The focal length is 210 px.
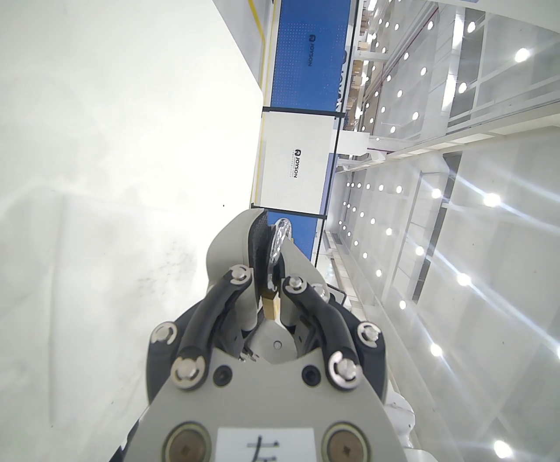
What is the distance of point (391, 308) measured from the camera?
9.637m

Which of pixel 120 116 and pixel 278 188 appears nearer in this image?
pixel 120 116

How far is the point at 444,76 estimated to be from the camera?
7.906 meters

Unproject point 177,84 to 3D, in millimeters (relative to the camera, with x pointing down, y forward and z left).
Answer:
(-179, 246, 116)

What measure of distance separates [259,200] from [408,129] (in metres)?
10.118

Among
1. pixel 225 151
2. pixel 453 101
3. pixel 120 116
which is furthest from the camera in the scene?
pixel 453 101

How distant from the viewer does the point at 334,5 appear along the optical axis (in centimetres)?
244.0

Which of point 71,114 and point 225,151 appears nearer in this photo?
point 71,114

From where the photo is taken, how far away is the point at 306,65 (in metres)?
2.701

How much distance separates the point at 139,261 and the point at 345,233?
1348.9 cm

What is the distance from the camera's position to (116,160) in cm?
18.7

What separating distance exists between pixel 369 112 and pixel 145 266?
1441.6 cm

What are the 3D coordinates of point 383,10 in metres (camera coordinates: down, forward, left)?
(-11.515, 9.831, -5.821)

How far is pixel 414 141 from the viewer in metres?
9.337

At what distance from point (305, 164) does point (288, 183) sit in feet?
1.163

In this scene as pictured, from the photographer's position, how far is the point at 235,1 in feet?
5.416

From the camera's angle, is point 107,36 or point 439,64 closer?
point 107,36

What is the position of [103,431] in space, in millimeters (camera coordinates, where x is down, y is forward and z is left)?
(234, 217, 197)

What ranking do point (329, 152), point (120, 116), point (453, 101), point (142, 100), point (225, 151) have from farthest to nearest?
point (453, 101), point (329, 152), point (225, 151), point (142, 100), point (120, 116)

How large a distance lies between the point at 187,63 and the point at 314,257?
3.366 meters

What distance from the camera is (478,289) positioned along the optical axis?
6.310 m

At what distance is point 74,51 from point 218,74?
0.247 meters

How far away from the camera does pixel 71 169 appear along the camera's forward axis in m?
0.149
